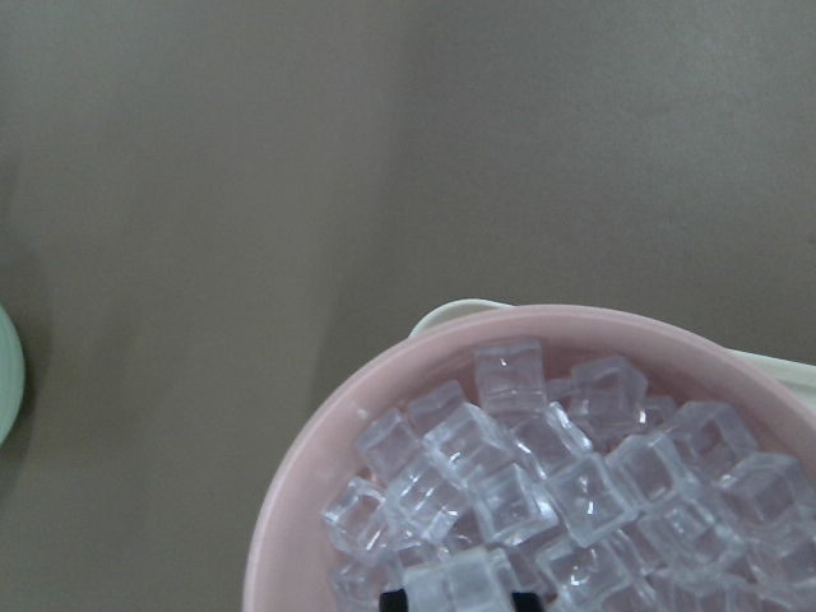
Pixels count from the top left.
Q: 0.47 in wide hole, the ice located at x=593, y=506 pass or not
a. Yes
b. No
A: b.
